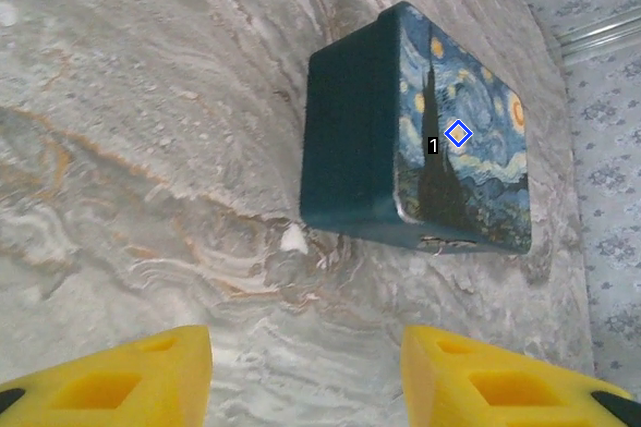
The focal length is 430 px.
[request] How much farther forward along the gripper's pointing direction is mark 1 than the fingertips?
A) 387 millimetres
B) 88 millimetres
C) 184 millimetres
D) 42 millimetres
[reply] C
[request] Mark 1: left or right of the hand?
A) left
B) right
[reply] B
